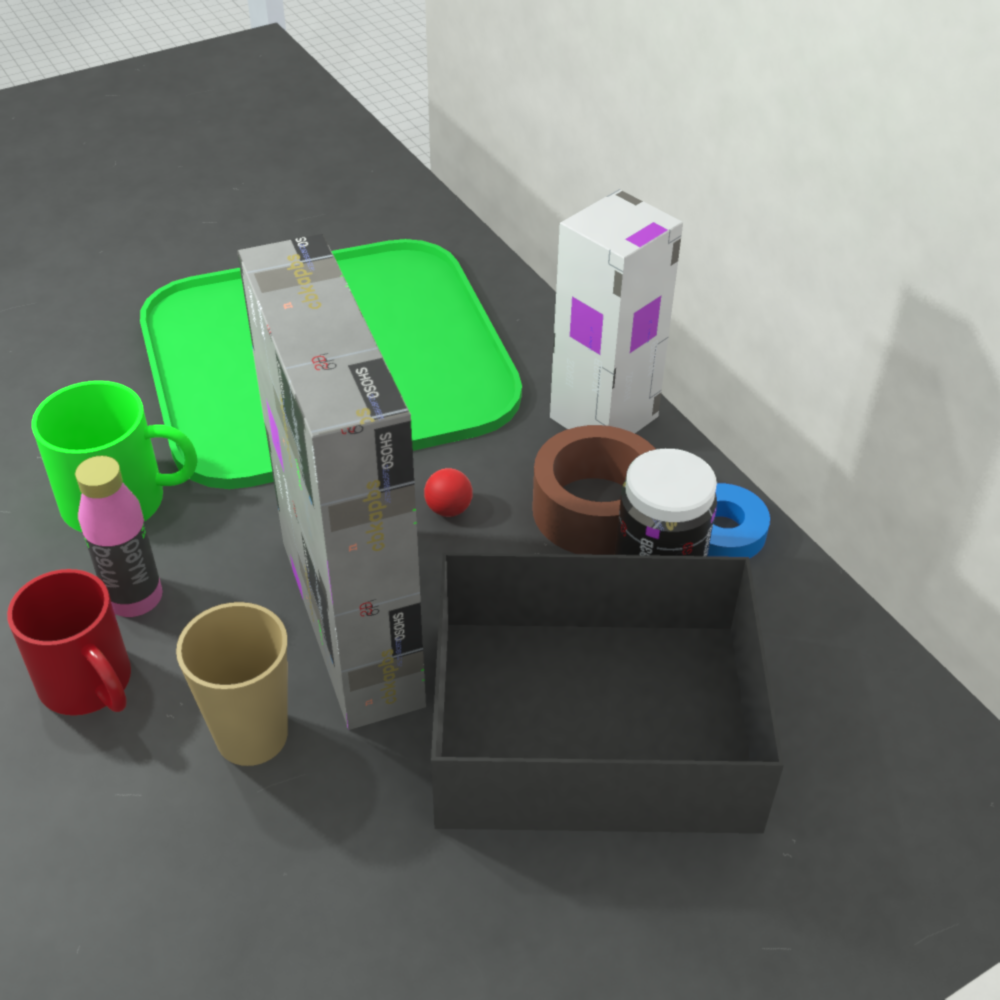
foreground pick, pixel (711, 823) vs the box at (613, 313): pixel (711, 823)
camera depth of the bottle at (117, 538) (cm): 94.3
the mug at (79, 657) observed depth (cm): 89.8
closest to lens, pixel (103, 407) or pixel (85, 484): pixel (85, 484)
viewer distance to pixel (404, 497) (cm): 78.9
